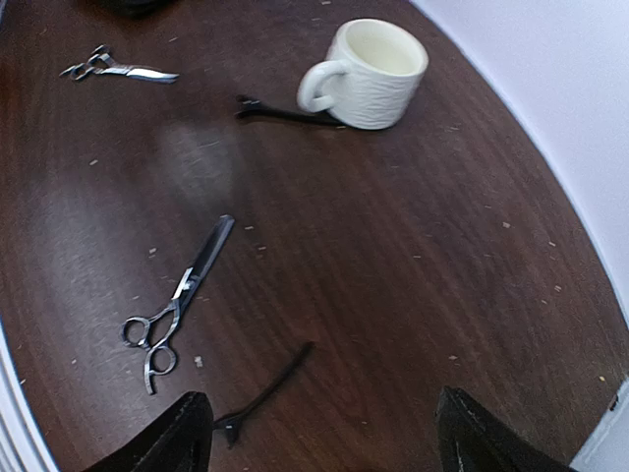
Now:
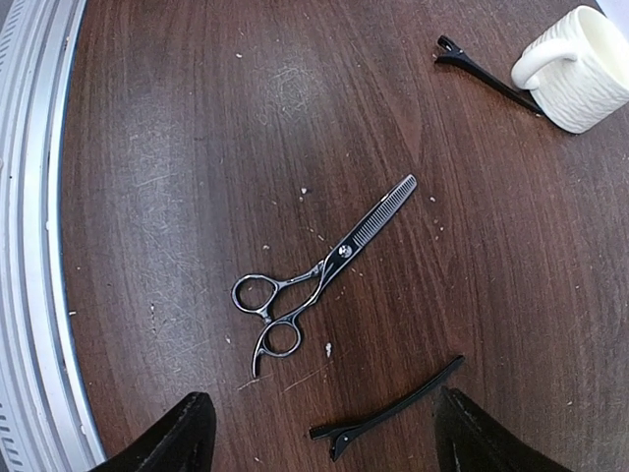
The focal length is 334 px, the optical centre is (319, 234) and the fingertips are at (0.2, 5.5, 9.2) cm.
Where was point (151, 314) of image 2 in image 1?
[74, 366]
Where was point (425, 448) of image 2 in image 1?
[311, 427]
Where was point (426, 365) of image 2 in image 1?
[280, 356]
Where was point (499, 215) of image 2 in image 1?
[314, 222]
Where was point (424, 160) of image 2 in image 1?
[237, 200]
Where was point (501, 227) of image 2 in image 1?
[318, 231]
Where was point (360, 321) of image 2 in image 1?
[216, 334]
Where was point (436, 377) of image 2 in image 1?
[292, 364]
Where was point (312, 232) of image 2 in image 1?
[165, 278]
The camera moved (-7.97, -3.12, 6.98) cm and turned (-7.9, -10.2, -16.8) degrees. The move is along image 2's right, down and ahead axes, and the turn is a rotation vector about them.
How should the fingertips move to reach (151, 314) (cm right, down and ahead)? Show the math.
In image 1: (74, 366)
Lens distortion: too large to triangulate
Depth by eye: about 19.7 cm
Right of the camera: about -11.0 cm
Down from the camera: about 5.3 cm
Offset = (right, down, depth) - fingertips = (-11.0, 5.3, 19.7) - (0.2, 5.5, 9.2) = (-11.2, -0.2, 10.5) cm
Between the fingers? no
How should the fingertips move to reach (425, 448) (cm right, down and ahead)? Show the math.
In image 1: (311, 427)
Lens distortion: too large to triangulate
Depth by eye: about 19.9 cm
Right of the camera: about 7.7 cm
Down from the camera: about 15.6 cm
Offset = (right, down, depth) - fingertips = (7.7, 15.6, 19.9) - (0.2, 5.5, 9.2) = (7.5, 10.1, 10.7) cm
Between the fingers? no
